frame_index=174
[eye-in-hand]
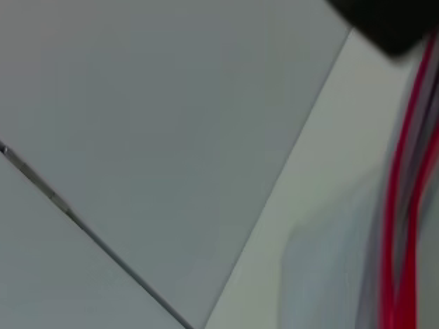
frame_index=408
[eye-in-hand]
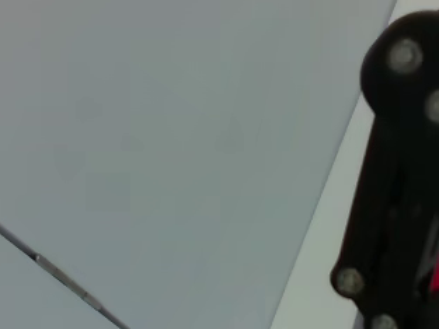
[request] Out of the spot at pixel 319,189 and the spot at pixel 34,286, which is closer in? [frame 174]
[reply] The spot at pixel 34,286.
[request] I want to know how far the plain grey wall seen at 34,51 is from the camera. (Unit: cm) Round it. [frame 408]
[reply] 40 centimetres.
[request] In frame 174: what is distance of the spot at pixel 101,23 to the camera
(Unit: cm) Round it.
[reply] 43 centimetres.
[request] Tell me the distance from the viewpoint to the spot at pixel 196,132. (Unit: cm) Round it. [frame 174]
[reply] 48 centimetres.
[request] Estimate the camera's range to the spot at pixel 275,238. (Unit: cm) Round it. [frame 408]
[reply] 53 centimetres.
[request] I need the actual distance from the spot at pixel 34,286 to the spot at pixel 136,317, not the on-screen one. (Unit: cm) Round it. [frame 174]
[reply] 7 centimetres.
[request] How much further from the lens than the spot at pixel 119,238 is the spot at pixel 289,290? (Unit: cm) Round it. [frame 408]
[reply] 10 centimetres.
